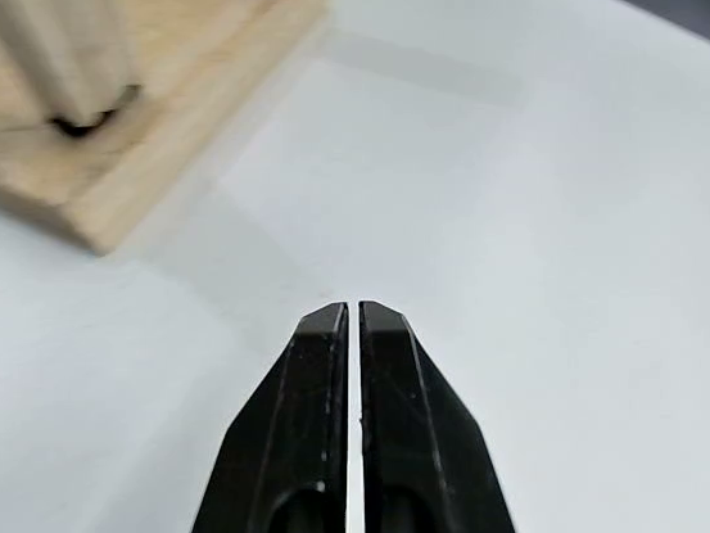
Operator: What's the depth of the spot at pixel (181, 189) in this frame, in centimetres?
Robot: 17.3 centimetres
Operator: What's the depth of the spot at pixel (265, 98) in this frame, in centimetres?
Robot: 21.2 centimetres
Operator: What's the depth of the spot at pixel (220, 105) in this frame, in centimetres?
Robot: 19.7 centimetres
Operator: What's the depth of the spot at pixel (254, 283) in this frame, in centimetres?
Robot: 15.4 centimetres
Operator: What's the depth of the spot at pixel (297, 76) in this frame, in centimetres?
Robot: 22.6 centimetres
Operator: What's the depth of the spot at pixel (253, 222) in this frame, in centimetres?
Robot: 17.1 centimetres
